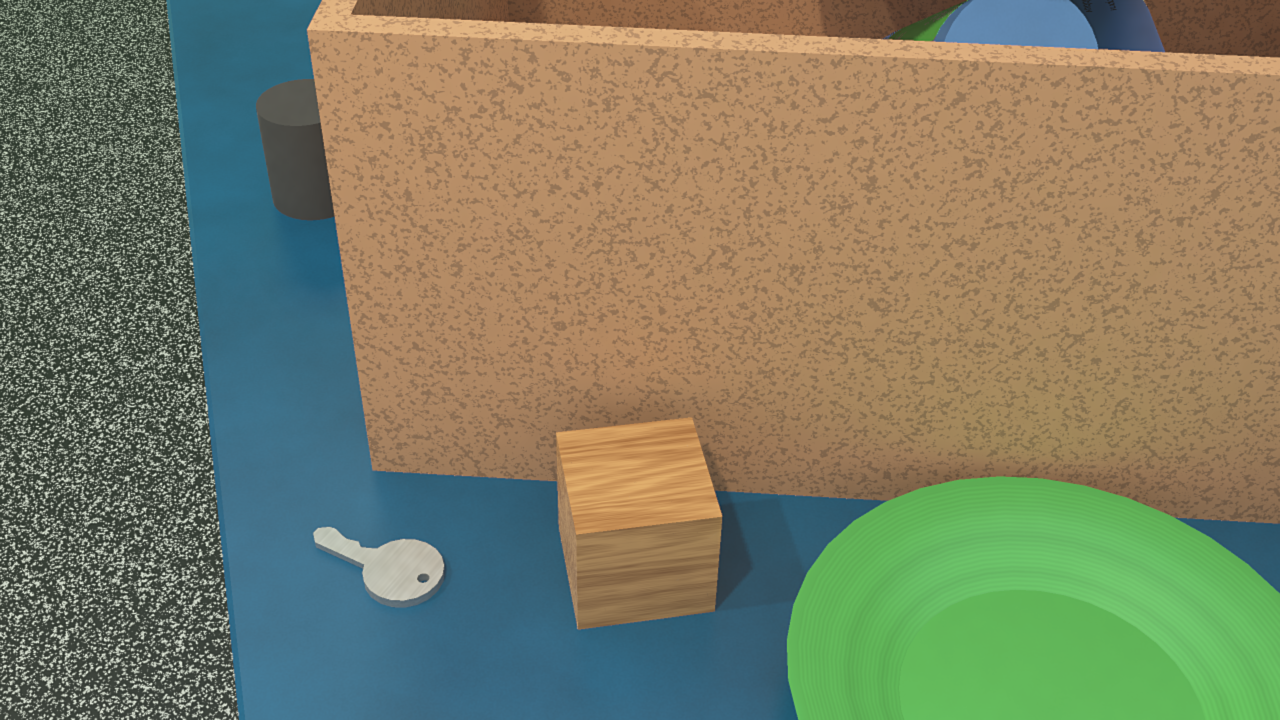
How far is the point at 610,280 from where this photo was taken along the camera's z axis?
0.438 meters

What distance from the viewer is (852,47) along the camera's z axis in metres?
0.387

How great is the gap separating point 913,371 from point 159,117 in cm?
177.7

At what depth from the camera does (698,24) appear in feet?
2.290

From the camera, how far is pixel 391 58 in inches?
15.48

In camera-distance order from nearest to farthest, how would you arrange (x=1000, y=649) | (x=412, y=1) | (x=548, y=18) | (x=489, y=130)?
(x=489, y=130), (x=1000, y=649), (x=412, y=1), (x=548, y=18)

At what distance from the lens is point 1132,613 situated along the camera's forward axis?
17.71 inches

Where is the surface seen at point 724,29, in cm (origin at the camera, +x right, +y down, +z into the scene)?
(4.1, -16.2, 69.9)

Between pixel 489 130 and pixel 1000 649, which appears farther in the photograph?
pixel 1000 649

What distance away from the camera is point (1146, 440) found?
1.532ft

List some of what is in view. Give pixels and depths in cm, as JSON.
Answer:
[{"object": "cylinder", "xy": [295, 150], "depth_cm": 59.1}, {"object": "block", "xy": [637, 522], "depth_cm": 42.3}]

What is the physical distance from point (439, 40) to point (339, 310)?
0.202m

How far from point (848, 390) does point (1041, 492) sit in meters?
0.074

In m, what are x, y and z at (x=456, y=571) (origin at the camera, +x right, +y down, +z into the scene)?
(-0.060, 0.069, 0.465)

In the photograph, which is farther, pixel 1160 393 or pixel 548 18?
pixel 548 18

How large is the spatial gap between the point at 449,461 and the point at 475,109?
0.142 meters

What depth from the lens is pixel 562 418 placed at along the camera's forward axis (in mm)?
478

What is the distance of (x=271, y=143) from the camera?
0.593m
